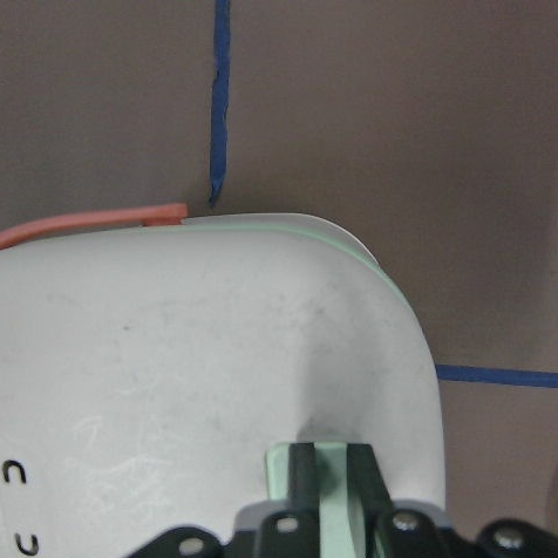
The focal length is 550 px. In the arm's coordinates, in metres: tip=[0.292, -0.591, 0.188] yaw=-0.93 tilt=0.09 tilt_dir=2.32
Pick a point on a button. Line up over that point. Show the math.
Button: at (277, 465)
Spot straight below the gripper: (330, 477)
Error right in the picture ~ -0.016 m
Error up in the picture ~ 0.003 m
Picture right, in the arm's axes = (cos(yaw), sin(yaw)) = (cos(-0.93), sin(-0.93)) = (0.598, -0.802)
Picture up, in the arm's axes = (-sin(yaw), cos(yaw)) = (0.802, 0.598)
Move = error right * picture right + error up * picture up = -0.016 * (0.598, -0.802) + 0.003 * (0.802, 0.598) = (-0.007, 0.015) m
New position = tip + move = (0.292, -0.591) + (-0.007, 0.015) = (0.285, -0.576) m
Length of the move = sqrt((-0.007)**2 + 0.015**2) = 0.017 m
Lined up before the move (within 0.02 m)? 0.017 < 0.02, so yes
